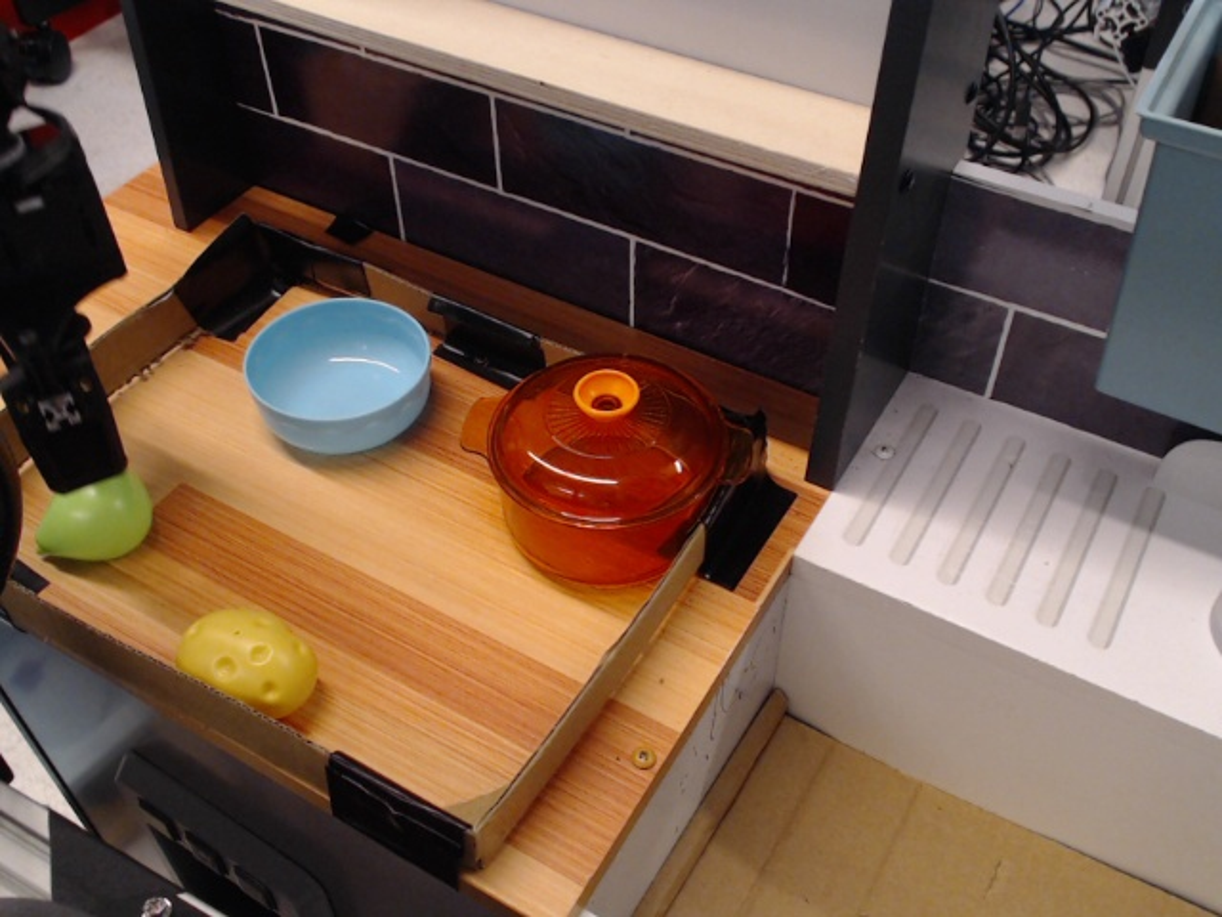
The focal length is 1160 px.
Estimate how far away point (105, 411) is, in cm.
38.2
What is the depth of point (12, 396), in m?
0.364
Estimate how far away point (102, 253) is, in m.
0.382
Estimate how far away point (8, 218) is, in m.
0.362
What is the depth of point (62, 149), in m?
0.362
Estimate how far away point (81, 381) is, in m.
0.372
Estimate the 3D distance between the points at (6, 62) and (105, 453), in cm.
12.8
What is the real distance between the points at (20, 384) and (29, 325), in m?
0.019
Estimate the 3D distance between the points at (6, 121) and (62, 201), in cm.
3.3
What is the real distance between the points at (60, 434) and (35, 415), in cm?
1.8
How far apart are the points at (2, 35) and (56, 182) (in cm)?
4.7
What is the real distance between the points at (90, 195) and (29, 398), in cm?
6.7
